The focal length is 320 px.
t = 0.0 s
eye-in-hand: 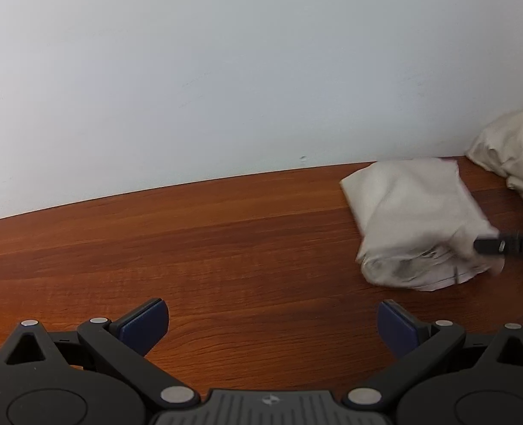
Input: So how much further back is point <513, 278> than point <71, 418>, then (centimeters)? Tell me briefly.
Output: Something like 30.1 cm.
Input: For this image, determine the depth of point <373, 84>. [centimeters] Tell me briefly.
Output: The camera is 43.5 cm from point <373, 84>.
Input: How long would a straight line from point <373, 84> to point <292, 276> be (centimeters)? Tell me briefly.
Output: Around 31.1 cm, point to point.
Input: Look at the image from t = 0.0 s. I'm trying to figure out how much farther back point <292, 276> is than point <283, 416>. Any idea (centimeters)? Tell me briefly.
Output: Looks like 33.6 cm.
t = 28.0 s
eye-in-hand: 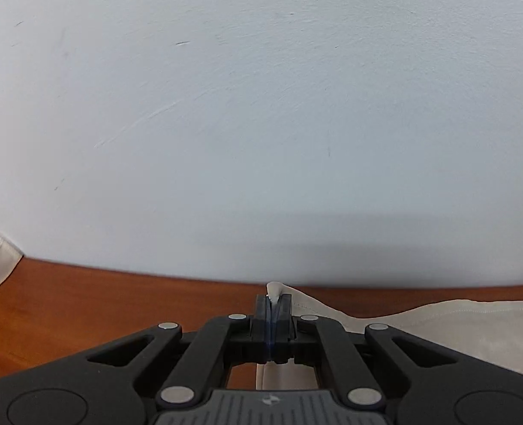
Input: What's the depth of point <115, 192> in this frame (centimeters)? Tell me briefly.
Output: 18.7 cm, roughly.
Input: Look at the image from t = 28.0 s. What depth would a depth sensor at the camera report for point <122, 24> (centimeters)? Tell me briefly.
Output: Maybe 11.8 cm.
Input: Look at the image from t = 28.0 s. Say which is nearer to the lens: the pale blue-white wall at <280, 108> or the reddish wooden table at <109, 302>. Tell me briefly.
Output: That's the pale blue-white wall.
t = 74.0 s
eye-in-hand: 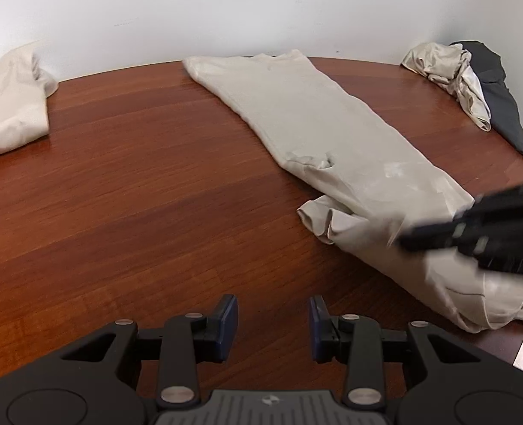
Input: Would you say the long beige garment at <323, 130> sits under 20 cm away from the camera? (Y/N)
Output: N
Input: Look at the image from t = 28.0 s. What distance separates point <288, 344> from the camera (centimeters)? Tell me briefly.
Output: I'd say 9.7 cm.
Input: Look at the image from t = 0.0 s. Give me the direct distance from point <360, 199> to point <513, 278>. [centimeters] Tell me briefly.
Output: Straight line: 26.7 cm.
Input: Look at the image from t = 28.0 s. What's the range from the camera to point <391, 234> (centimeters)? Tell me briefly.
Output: Point <391, 234> sits about 18.1 cm away.
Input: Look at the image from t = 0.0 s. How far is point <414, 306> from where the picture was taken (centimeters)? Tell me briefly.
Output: 34.2 cm from the camera.
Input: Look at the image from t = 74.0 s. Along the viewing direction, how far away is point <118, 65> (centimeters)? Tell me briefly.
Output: 50.2 cm, roughly.
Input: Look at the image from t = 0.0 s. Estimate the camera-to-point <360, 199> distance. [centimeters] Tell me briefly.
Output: 42.7 cm, roughly.
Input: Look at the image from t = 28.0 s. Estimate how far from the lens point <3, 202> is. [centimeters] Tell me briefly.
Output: Roughly 20.9 cm.
